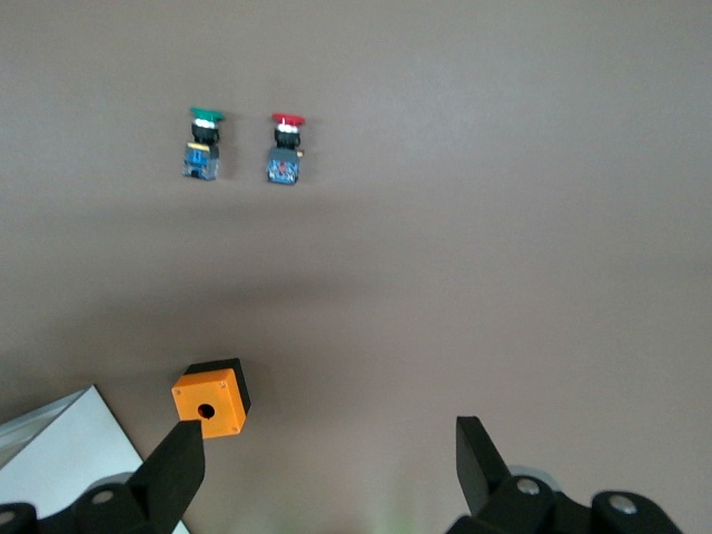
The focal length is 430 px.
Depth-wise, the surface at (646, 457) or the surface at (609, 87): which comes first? surface at (609, 87)
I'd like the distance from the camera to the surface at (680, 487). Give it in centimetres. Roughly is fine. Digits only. 66
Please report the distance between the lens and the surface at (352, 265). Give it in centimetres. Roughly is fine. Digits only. 56
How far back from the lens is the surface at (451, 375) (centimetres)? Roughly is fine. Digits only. 61
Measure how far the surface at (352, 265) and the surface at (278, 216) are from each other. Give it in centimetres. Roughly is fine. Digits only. 11
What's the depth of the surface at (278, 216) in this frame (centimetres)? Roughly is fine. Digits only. 55
